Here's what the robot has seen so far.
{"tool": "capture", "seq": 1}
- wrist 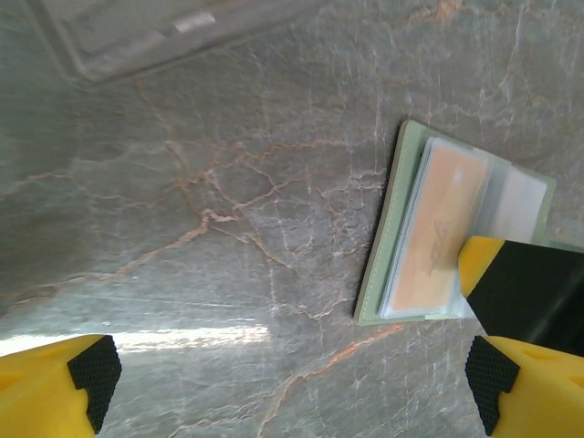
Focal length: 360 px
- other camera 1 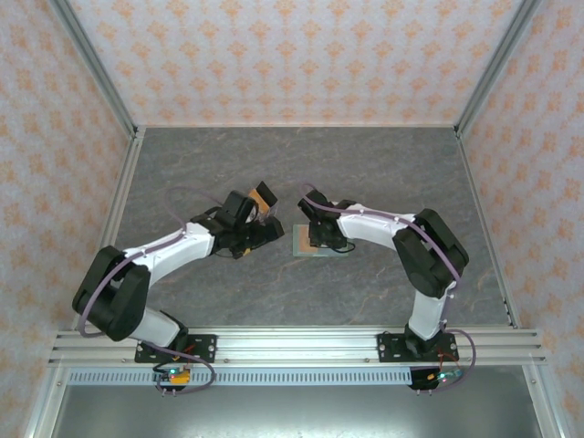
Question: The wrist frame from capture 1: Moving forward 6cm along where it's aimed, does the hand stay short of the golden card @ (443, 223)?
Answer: yes

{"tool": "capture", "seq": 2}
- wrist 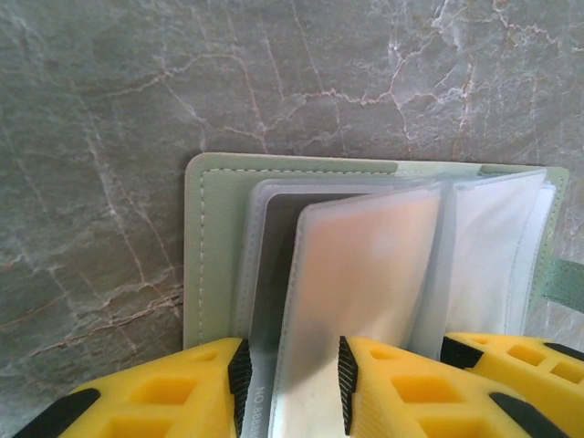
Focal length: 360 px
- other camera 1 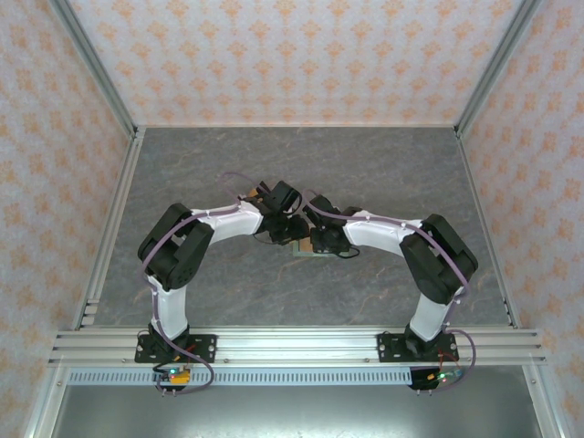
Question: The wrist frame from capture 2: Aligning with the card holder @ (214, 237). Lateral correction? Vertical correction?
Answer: left: 1.9cm, up: 3.1cm

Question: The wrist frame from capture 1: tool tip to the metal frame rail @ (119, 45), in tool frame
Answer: left: 5.4cm, up: 7.2cm, forward: 5.1cm

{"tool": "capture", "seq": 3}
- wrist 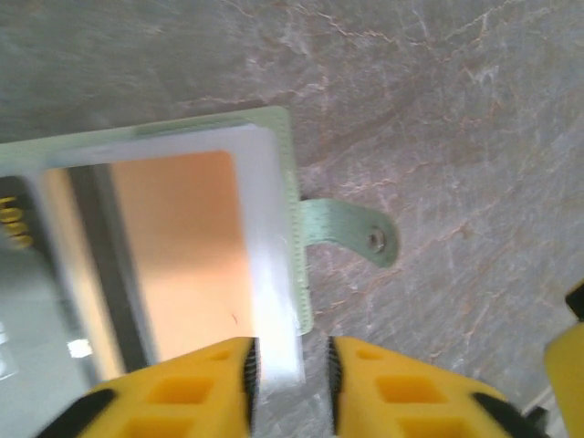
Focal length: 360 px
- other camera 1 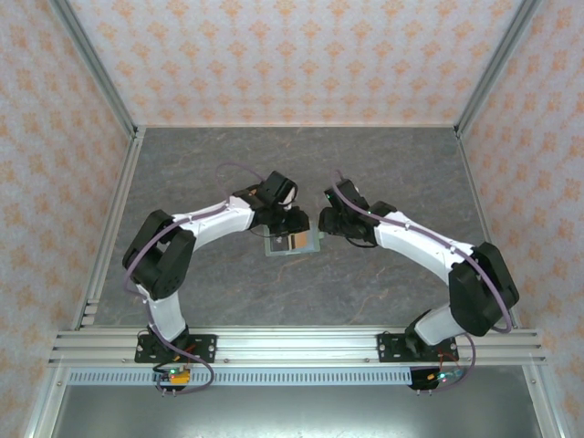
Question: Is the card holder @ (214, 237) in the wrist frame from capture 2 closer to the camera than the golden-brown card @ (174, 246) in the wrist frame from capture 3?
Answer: yes

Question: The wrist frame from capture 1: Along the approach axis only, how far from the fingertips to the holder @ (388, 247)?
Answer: around 8.8cm

